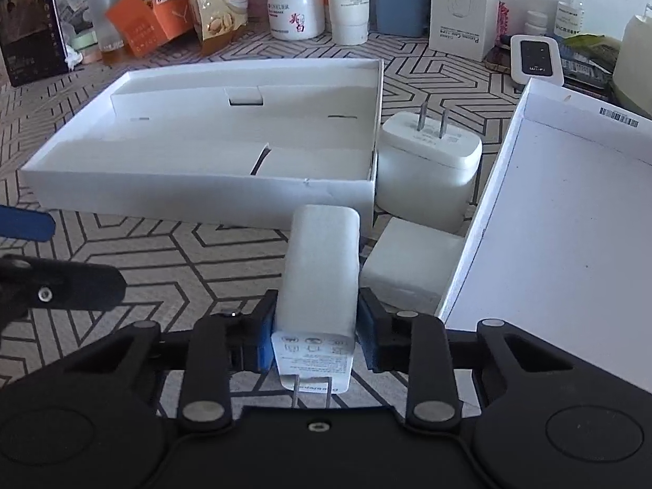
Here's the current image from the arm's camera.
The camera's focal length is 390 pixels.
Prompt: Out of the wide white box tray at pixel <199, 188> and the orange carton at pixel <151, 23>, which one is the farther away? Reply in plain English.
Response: In terms of distance to the camera, between the wide white box tray at pixel <199, 188> and the orange carton at pixel <151, 23> the larger belongs to the orange carton.

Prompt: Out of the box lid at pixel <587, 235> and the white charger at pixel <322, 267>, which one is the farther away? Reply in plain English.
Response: In terms of distance to the camera, between the box lid at pixel <587, 235> and the white charger at pixel <322, 267> the larger belongs to the box lid.

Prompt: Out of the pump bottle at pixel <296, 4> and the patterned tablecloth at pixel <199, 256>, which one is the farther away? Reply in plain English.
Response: In terms of distance to the camera, between the pump bottle at pixel <296, 4> and the patterned tablecloth at pixel <199, 256> the larger belongs to the pump bottle.

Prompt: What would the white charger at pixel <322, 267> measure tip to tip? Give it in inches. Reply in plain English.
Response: The estimate for the length of the white charger at pixel <322, 267> is 2.7in.

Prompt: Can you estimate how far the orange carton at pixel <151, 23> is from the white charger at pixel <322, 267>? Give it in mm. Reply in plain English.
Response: The estimated distance from the orange carton at pixel <151, 23> to the white charger at pixel <322, 267> is 495mm.

